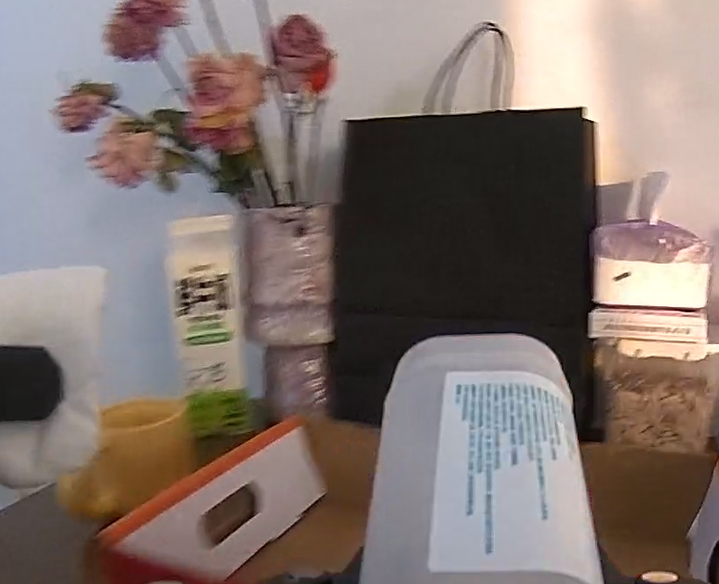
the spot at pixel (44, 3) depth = 40.8 inches
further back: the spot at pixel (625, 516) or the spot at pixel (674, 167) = the spot at pixel (674, 167)
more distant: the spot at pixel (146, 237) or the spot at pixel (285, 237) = the spot at pixel (146, 237)
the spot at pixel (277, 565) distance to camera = 16.7 inches
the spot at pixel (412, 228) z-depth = 25.2 inches
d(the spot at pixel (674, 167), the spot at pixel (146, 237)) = 28.5 inches
